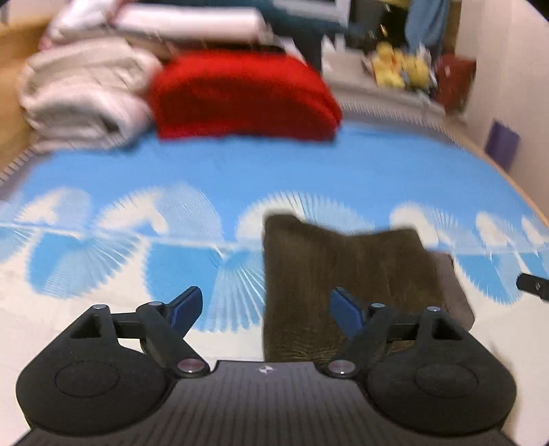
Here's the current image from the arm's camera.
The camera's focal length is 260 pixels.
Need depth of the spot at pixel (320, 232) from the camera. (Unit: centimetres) around 38.7 cm
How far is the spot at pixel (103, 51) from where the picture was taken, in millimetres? around 559 mm
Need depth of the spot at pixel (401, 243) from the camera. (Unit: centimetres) around 37.5 cm
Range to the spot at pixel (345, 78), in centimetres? around 115.1 cm
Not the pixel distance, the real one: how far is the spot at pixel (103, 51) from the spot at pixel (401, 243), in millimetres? around 1000 mm
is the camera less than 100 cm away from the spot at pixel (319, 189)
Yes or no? yes
